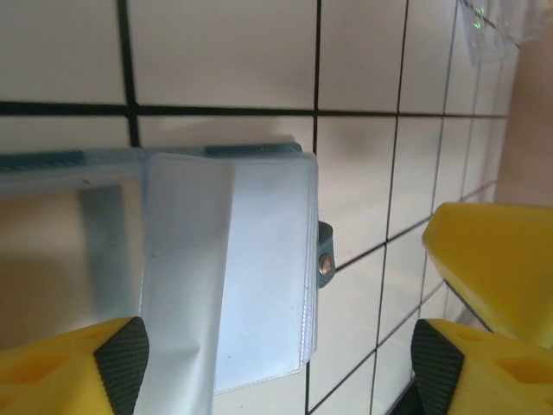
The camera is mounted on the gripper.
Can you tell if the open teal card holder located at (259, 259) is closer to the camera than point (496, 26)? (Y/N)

Y

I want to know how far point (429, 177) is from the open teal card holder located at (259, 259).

0.249 m

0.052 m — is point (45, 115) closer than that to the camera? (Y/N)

N

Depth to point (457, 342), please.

0.074 m

